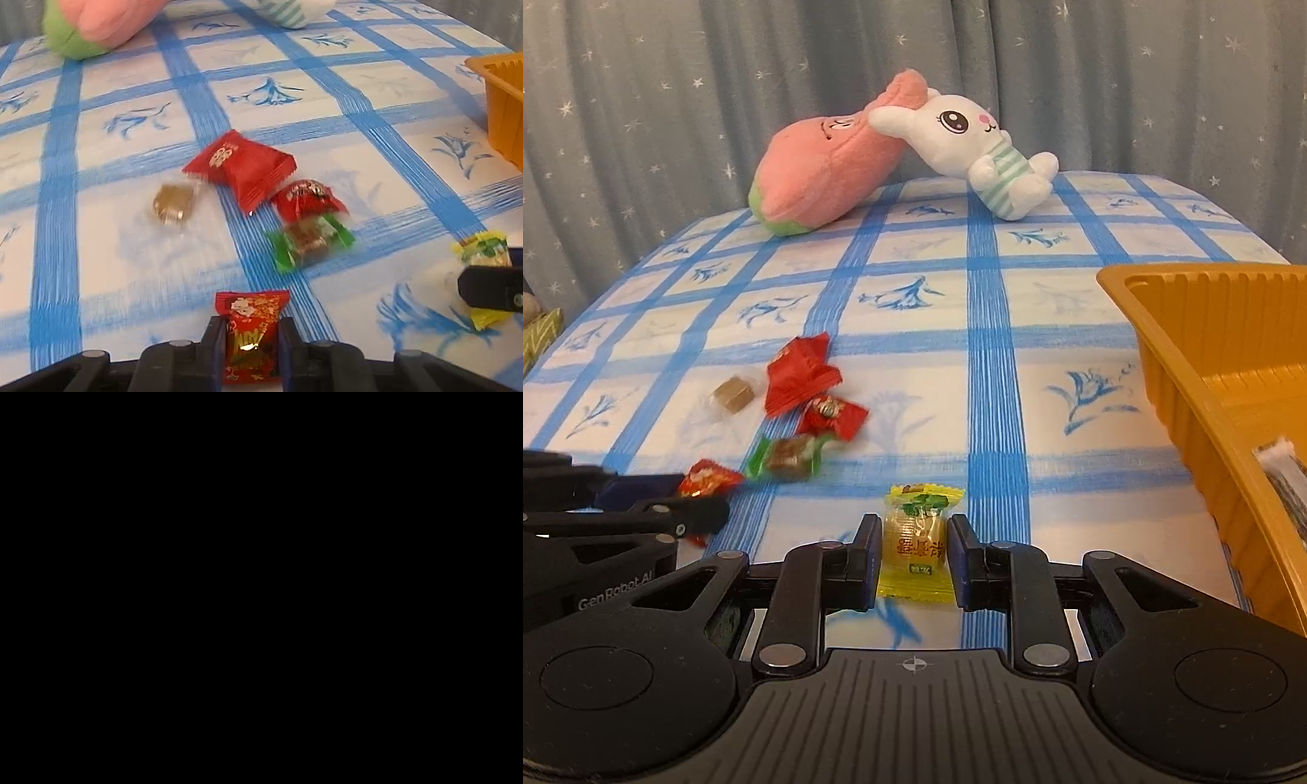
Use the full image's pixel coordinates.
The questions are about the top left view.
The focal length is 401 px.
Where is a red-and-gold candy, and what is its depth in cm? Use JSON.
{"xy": [251, 339], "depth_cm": 14.1}
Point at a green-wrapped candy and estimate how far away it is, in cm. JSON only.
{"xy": [310, 240], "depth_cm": 19.3}
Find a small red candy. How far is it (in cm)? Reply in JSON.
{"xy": [310, 200], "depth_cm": 21.1}
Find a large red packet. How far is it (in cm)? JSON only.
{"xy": [244, 168], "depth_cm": 21.9}
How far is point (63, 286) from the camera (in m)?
0.190
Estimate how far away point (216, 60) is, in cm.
36.9
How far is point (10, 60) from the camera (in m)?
0.438
